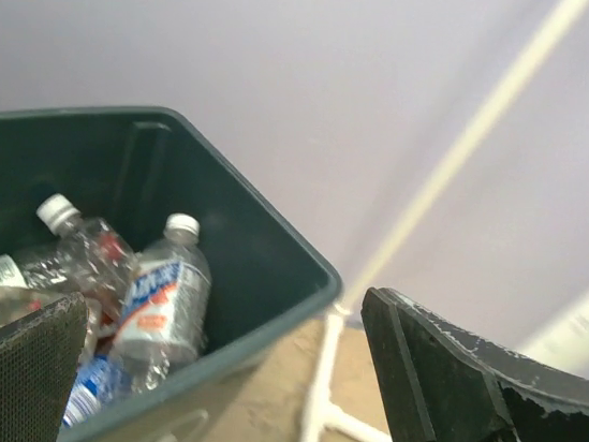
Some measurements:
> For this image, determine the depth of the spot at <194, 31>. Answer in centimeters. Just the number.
54.5
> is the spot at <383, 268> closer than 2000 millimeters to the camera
yes
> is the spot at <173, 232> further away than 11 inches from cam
yes
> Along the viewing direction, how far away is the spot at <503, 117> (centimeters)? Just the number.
63.7
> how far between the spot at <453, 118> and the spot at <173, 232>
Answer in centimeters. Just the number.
41.1
